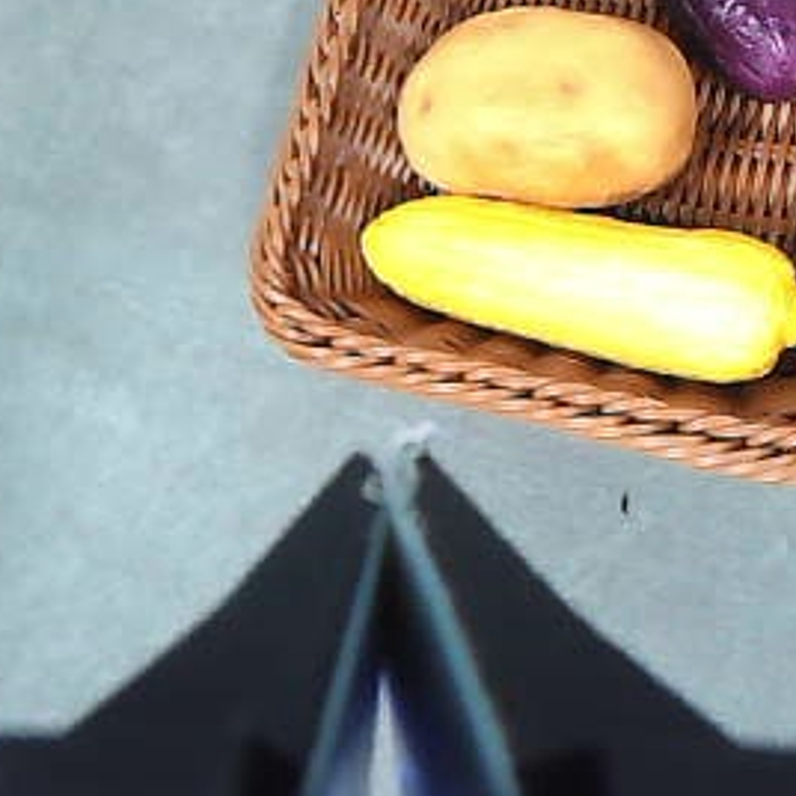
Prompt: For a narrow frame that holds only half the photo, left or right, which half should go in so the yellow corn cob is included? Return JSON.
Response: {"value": "right"}

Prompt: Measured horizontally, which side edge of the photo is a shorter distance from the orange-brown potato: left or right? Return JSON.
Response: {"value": "right"}

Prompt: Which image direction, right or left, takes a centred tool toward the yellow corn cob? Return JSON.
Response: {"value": "right"}

